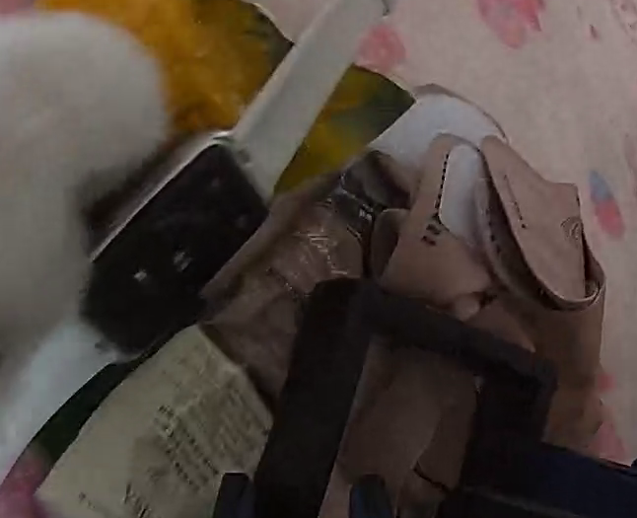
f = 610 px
**Question:** Could you work out the distance between the surface at (x=635, y=384) and the surface at (x=544, y=328)?
**Answer:** It's about 10.9cm.

**Question:** What's the z-distance of the surface at (x=387, y=96) from the camera?
**Answer:** Roughly 16.5cm.

**Question:** So which is further, the surface at (x=569, y=265) or the surface at (x=530, y=131)?
**Answer:** The surface at (x=530, y=131) sits farther back.

**Question:** How much deeper does the surface at (x=635, y=384) sit in the image than the surface at (x=132, y=119)?
**Answer:** Depth difference is 13.8cm.

**Question:** The surface at (x=238, y=242) and the surface at (x=544, y=328): which of them is farther from the lens?
**Answer:** The surface at (x=544, y=328), by depth.

